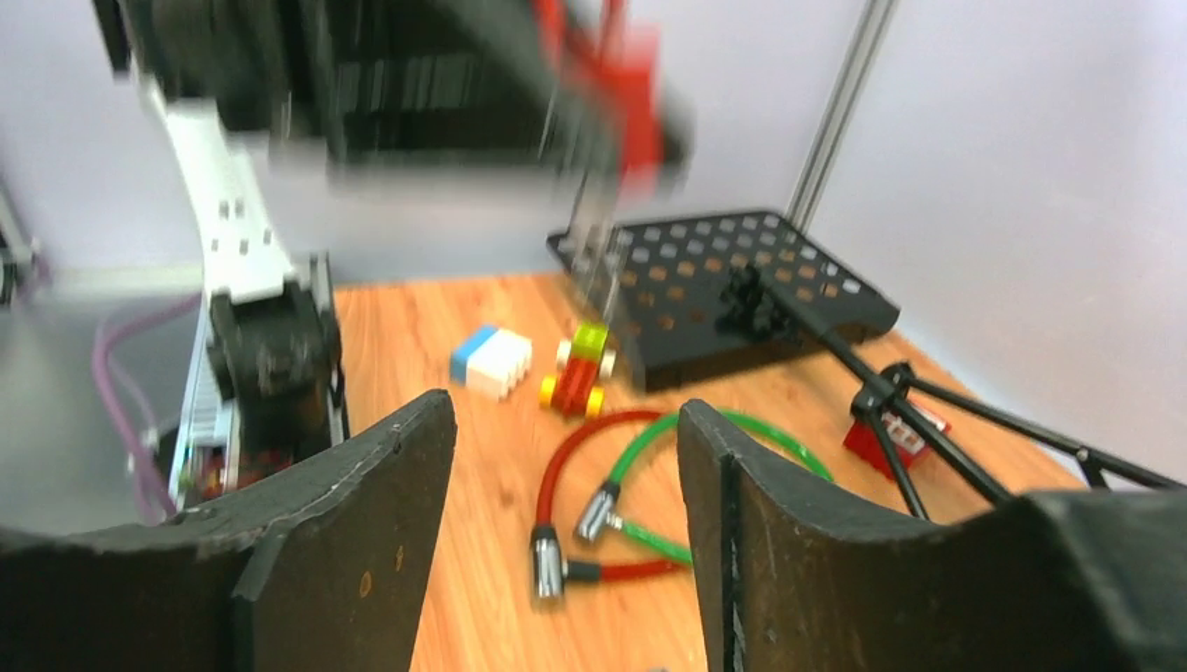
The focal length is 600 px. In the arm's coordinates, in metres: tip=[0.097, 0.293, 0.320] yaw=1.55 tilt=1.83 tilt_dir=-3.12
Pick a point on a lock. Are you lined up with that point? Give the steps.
Lock: at (637, 77)
Spot straight below the gripper: below the picture
Offset right in the picture: about 0.006 m
Offset up in the picture: about 0.029 m
Picture right, in the arm's axes = (cos(yaw), sin(yaw)) = (cos(1.55), sin(1.55)) = (0.021, 1.000)
Picture up, in the arm's axes = (-sin(yaw), cos(yaw)) = (-1.000, 0.021)
Move = offset right * picture right + offset up * picture up = 0.006 * (0.021, 1.000) + 0.029 * (-1.000, 0.021) = (-0.029, 0.007) m
New position = tip + move = (0.097, 0.293) + (-0.029, 0.007) = (0.068, 0.300) m
Distance to move = sqrt((-0.029)^2 + 0.007^2) = 0.030 m
Lined up (within 0.02 m)? 0.030 >= 0.02, so no
